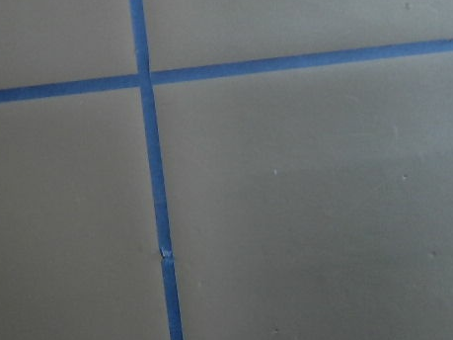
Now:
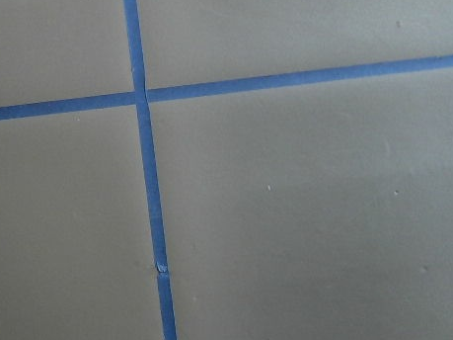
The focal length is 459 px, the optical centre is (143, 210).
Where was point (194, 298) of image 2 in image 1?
[199, 285]
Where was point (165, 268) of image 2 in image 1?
[169, 253]
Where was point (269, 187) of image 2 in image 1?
[276, 171]
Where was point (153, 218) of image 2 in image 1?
[157, 203]
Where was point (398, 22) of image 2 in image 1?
[407, 3]
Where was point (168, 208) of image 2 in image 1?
[172, 192]
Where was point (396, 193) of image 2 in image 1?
[404, 177]
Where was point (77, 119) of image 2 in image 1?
[80, 102]
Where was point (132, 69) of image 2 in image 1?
[136, 51]
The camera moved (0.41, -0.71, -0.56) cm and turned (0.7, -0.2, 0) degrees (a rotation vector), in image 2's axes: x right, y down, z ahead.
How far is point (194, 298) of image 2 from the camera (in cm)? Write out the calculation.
Match in image 1: (199, 285)
Lens distortion: small
Corrected for the turn = (199, 285) rotated by (-0.7, 0.2, 0) degrees = (201, 291)
Disparity in x = 201 - 194 = 7 px, too small to triangulate
Depth by eye ≈ 36.0 cm
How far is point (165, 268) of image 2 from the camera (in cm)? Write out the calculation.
Match in image 1: (169, 253)
Lens distortion: small
Corrected for the turn = (169, 253) rotated by (-0.7, 0.2, 0) degrees = (171, 259)
Disparity in y = 259 - 268 = -9 px, too small to triangulate
Depth by eye ≈ 35.8 cm
